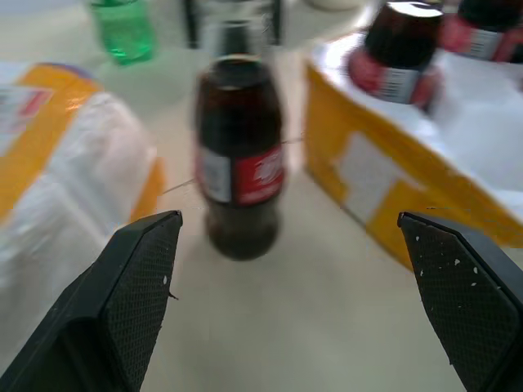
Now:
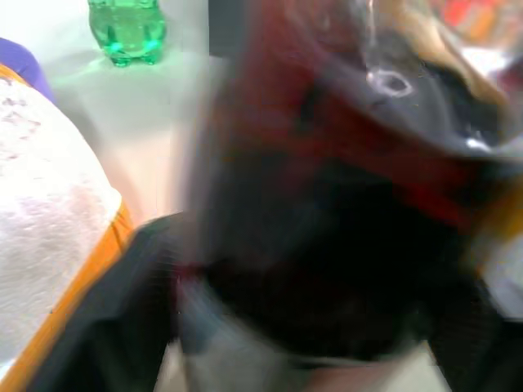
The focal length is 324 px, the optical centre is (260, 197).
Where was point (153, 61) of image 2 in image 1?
[148, 59]
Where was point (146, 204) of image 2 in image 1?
[161, 159]
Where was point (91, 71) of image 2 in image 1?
[103, 72]
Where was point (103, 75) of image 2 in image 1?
[113, 74]
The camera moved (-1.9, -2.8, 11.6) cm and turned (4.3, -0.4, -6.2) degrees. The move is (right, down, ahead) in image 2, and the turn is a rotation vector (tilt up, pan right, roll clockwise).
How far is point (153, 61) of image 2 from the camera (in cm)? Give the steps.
Same point in image 1: (148, 59)
Lens distortion: small
With the camera's turn undone = (148, 59) rotated by (-4.3, 0.4, 6.2) degrees = (168, 76)
Disparity in x = 168 - 153 = 15 px
Pixels from centre = 168 - 260 = -92 px
Depth = (focal length * move right - pixels from centre * move ahead) / disparity = (324 * (-1.9) - (-92) * 11.6) / 15 = (-615.6 - (-1067.2)) / 15 = 451.6 / 15 = 30.1 cm
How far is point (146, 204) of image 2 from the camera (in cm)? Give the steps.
Same point in image 1: (161, 159)
Lens distortion: small
With the camera's turn undone = (161, 159) rotated by (-4.3, 0.4, 6.2) degrees = (167, 173)
Disparity in y = 173 - 204 = -31 px
Pixels from centre = 173 - 197 = -24 px
Depth = (focal length * move down - pixels from centre * move ahead) / disparity = (324 * (-2.8) - (-24) * 11.6) / (-31) = (-907.2 - (-278.4)) / (-31) = -628.8 / (-31) = 20.3 cm
